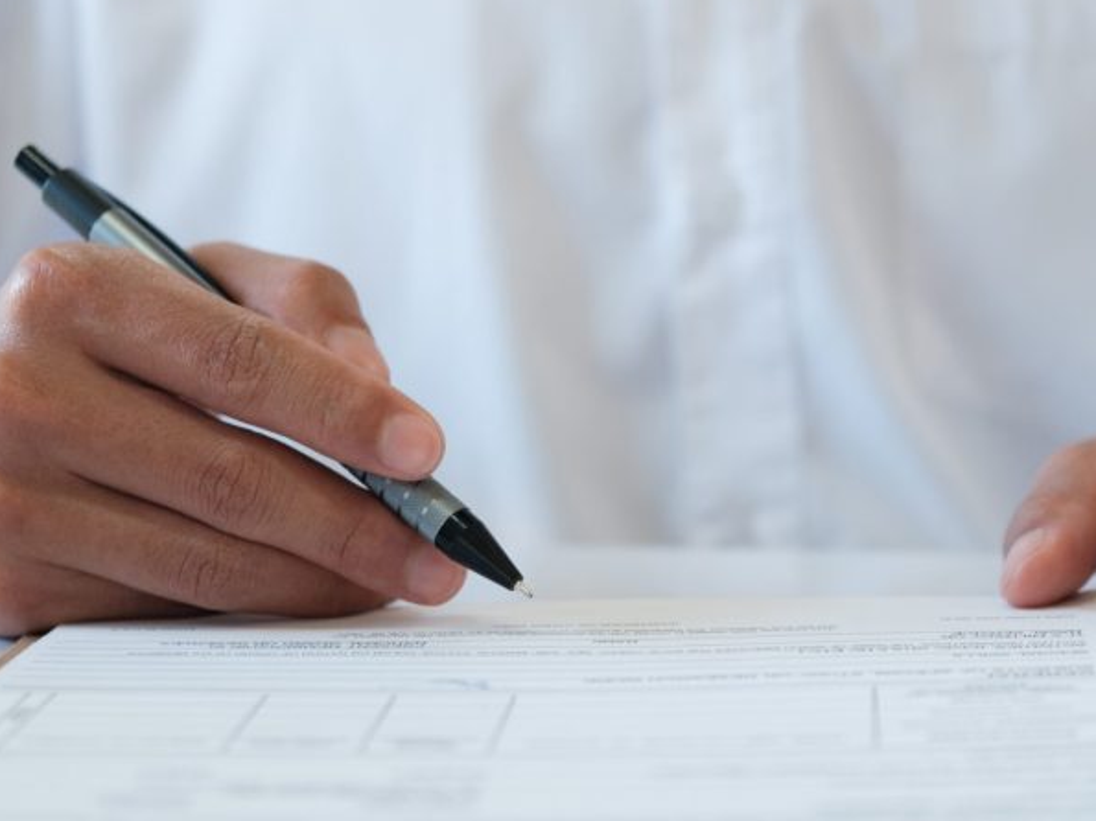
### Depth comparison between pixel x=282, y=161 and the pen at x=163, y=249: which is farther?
pixel x=282, y=161

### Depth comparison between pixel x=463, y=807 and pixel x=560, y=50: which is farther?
pixel x=560, y=50

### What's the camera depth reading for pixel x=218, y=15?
approx. 64.2 centimeters

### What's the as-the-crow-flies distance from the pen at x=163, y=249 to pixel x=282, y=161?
approx. 12.9 centimeters

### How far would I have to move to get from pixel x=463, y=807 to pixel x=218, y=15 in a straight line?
approx. 31.2 centimeters

